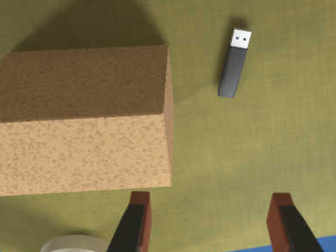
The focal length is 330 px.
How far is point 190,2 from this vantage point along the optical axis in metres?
0.221

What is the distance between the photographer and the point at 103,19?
230 mm

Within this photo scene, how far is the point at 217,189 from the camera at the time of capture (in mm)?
317

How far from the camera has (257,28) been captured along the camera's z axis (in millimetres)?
229

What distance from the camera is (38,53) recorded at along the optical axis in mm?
240

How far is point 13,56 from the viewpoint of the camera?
23.9 cm

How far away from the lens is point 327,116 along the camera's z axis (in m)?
0.267

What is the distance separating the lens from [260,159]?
0.966ft

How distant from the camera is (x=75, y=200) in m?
0.330
